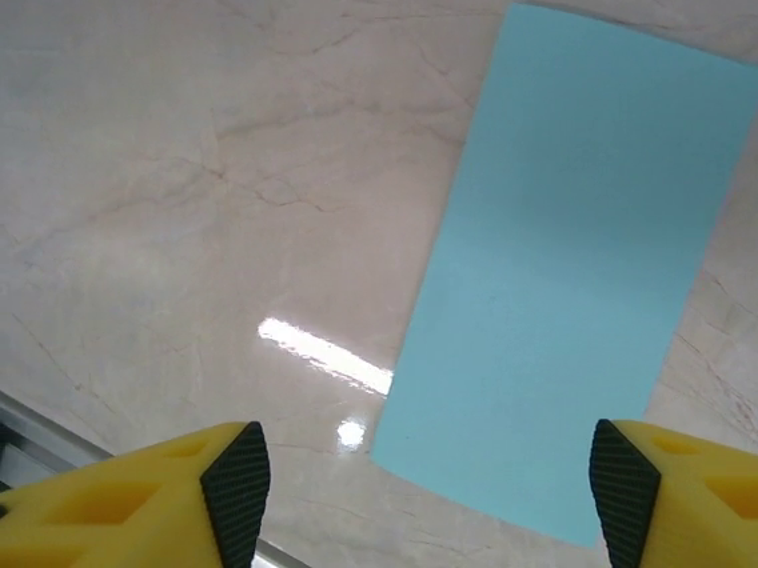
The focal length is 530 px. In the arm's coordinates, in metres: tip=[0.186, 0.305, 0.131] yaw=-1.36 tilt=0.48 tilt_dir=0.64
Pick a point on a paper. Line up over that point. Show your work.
Paper: at (609, 131)
Spot straight below the gripper: (491, 328)
Offset right in the image: about 0.045 m
Offset up in the image: about 0.075 m
Image right, in the arm's axes = (cos(yaw), sin(yaw)) = (cos(-1.36), sin(-1.36)) = (0.209, -0.978)
Image up, in the arm's axes = (-sin(yaw), cos(yaw)) = (0.978, 0.209)
Move = offset right * image right + offset up * image up = 0.045 * (0.209, -0.978) + 0.075 * (0.978, 0.209) = (0.083, -0.028) m
New position = tip + move = (0.186, 0.305) + (0.083, -0.028) = (0.269, 0.277) m
Distance to move = sqrt(0.083^2 + (-0.028)^2) = 0.088 m
Lined up already (within 0.02 m)? 0.088 >= 0.02, so no
